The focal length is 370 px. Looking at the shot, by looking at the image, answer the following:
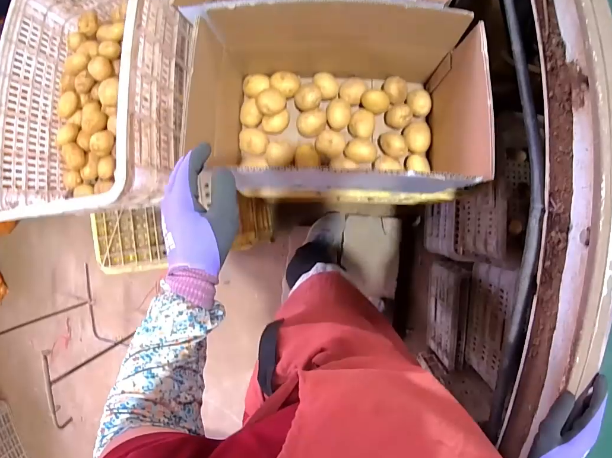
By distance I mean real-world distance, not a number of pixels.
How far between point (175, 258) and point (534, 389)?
512 mm

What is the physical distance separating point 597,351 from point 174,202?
49.0cm

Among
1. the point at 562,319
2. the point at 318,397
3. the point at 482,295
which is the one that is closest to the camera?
the point at 318,397

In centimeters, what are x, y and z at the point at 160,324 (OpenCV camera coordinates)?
(-13.5, 8.6, 30.9)

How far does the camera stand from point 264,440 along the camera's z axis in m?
0.215

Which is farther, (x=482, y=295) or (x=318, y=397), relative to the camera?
(x=482, y=295)

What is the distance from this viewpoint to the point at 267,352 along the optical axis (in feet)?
1.626

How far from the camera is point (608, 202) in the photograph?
28.6 cm

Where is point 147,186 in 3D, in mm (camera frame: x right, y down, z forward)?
(-265, -75, 569)

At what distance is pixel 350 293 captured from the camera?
0.696 meters

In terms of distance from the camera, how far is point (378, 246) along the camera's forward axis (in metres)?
1.227

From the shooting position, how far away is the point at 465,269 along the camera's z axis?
1.061 meters

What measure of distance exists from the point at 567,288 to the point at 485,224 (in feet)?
1.516

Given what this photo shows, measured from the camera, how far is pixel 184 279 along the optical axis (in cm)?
33.1

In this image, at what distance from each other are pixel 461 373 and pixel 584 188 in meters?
0.826

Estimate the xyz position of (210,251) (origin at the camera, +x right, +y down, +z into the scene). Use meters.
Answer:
(-0.091, 0.020, 0.337)

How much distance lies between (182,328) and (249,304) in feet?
3.452

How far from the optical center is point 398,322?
1322 millimetres

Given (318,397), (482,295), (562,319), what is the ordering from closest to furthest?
1. (318,397)
2. (562,319)
3. (482,295)

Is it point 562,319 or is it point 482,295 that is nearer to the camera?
point 562,319

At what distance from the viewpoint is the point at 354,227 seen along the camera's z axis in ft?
4.194

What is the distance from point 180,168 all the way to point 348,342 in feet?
0.920

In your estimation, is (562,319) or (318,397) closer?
(318,397)
